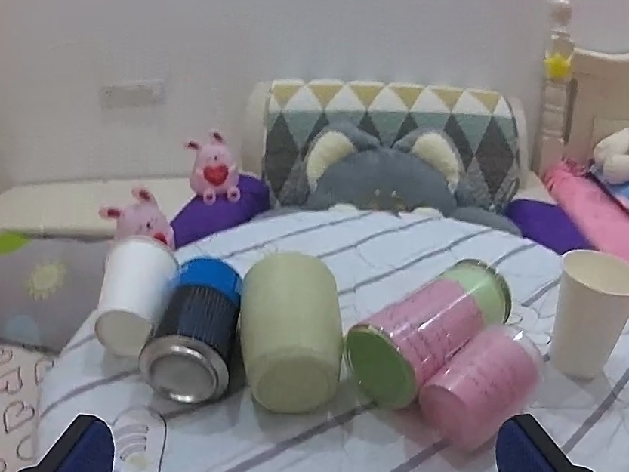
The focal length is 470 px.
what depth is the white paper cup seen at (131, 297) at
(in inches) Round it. 14in
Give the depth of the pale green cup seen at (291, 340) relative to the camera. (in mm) 291mm
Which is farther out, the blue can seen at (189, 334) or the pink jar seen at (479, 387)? the blue can
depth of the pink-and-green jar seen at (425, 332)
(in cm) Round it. 30cm
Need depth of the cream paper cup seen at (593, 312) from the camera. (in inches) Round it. 11in
